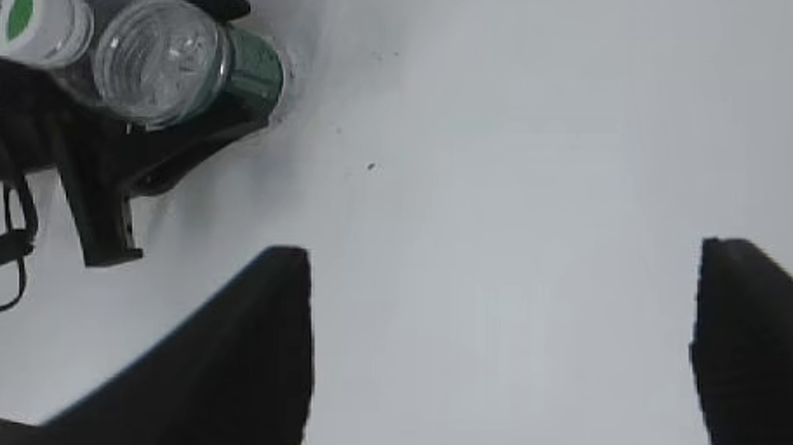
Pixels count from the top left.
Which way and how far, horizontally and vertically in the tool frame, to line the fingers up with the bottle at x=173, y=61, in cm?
13.5 cm left; 5.0 cm down.
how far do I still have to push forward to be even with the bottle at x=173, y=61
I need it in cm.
24.5 cm.
